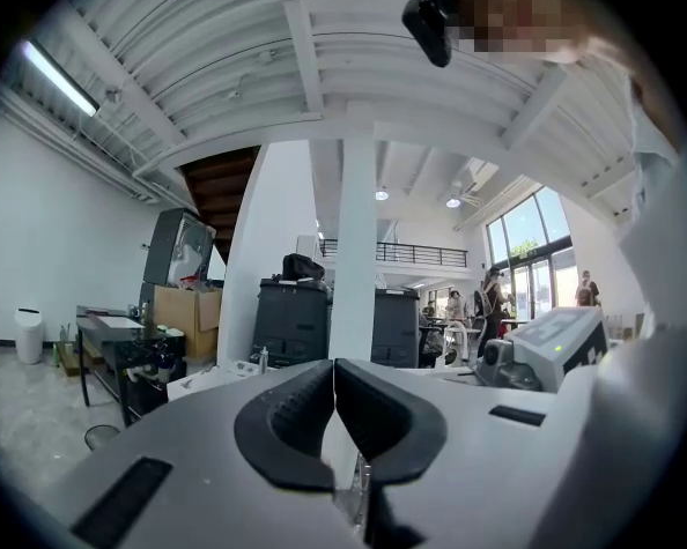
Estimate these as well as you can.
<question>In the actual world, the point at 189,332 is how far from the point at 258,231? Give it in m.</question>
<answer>0.99</answer>
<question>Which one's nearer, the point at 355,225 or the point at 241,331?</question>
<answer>point at 355,225</answer>
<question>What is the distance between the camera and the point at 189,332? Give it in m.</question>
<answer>0.88</answer>
